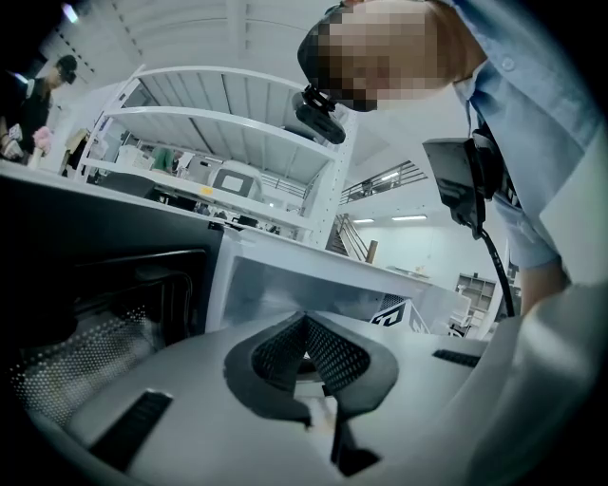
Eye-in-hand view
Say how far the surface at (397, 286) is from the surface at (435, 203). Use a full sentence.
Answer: The segment joining the surface at (397, 286) and the surface at (435, 203) has a length of 4.258 metres.
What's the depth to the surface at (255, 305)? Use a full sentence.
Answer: Judging by eye, the surface at (255, 305) is 0.367 metres from the camera.
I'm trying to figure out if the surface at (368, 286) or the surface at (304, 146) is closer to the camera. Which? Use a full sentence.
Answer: In the depth comparison of the surface at (368, 286) and the surface at (304, 146), the closer one is the surface at (368, 286).
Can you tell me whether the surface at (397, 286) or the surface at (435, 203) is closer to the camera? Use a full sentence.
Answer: In the depth comparison of the surface at (397, 286) and the surface at (435, 203), the closer one is the surface at (397, 286).
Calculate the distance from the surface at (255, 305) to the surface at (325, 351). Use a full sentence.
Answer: The surface at (325, 351) lies at a distance from the surface at (255, 305) of about 0.339 metres.
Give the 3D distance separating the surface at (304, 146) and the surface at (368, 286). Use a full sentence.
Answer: As the crow flies, the surface at (304, 146) to the surface at (368, 286) is 0.757 metres.
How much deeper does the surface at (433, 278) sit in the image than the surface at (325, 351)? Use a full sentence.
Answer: The depth gap between the surface at (325, 351) and the farther surface at (433, 278) is 2.676 metres.
